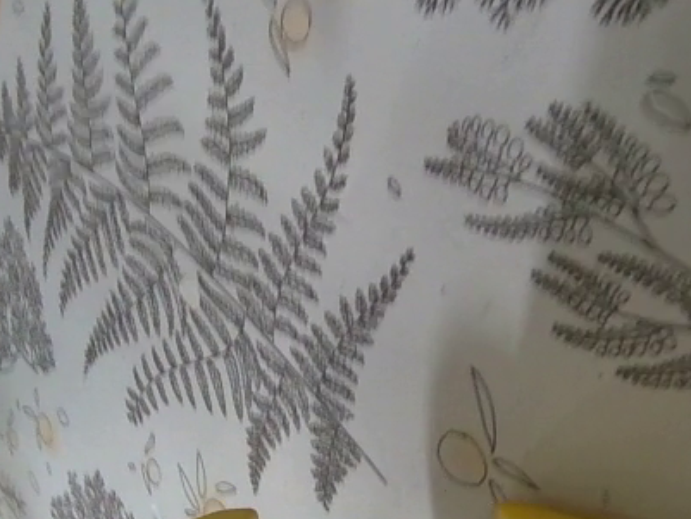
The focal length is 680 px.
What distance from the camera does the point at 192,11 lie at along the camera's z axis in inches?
5.11

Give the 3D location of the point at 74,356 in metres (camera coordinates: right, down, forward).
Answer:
(-0.071, 0.025, 0.177)

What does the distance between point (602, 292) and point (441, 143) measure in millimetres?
30

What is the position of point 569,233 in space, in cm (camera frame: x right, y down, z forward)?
(2.8, -0.3, 8.2)

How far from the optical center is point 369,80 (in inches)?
4.01

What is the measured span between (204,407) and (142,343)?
0.082 ft

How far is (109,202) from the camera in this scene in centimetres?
15.7

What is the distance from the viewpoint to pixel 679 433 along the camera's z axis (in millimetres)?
75

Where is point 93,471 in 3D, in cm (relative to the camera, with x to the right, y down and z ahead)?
(-6.6, 5.6, 17.6)

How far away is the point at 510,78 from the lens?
86 mm

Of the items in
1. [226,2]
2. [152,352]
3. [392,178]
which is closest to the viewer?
[392,178]

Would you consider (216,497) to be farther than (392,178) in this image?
Yes

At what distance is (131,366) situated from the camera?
0.16 metres

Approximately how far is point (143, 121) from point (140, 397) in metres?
0.06

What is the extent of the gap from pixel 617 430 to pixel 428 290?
0.03 metres

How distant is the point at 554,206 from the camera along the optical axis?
0.08 metres

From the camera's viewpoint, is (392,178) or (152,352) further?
(152,352)

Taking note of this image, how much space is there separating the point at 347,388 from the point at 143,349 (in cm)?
6.2

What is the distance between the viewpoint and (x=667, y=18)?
73 millimetres

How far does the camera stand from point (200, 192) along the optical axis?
0.13 meters

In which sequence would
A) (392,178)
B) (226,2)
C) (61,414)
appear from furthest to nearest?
(61,414), (226,2), (392,178)

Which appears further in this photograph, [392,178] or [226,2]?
[226,2]

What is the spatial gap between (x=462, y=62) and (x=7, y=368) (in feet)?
0.59
